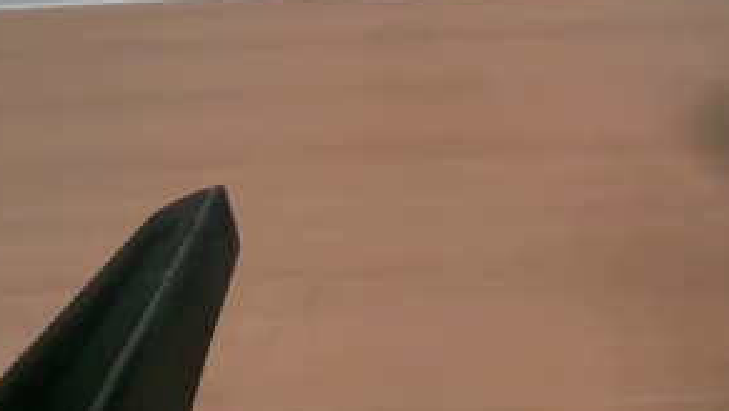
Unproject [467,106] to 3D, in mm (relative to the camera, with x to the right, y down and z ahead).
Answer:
(88, -82, 680)

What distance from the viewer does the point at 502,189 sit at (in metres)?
0.57

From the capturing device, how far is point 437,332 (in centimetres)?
46.7

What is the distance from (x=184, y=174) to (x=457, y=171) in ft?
0.67

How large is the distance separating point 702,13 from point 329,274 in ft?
1.71

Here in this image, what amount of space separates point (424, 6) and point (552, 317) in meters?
0.49

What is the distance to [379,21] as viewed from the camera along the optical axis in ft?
2.77

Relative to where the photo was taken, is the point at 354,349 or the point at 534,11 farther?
the point at 534,11

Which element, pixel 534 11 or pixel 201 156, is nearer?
pixel 201 156

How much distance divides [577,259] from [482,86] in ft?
0.81

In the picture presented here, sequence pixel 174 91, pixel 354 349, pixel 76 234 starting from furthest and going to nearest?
pixel 174 91
pixel 76 234
pixel 354 349

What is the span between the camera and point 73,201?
0.62m

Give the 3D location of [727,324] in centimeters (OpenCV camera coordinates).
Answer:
(21.0, 6.9, 44.1)

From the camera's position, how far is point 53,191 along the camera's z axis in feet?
2.09

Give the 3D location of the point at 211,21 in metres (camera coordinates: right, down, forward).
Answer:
(-0.153, -0.189, 0.880)

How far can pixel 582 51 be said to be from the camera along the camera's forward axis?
2.464 ft

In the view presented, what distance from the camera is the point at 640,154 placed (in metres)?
0.60

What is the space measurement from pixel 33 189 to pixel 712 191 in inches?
19.61

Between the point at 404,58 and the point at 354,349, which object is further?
the point at 404,58

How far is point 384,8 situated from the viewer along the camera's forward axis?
2.870ft

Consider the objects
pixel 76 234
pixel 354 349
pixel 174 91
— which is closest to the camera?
pixel 354 349

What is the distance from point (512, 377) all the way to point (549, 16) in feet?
1.64

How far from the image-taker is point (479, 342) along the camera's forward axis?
1.493ft
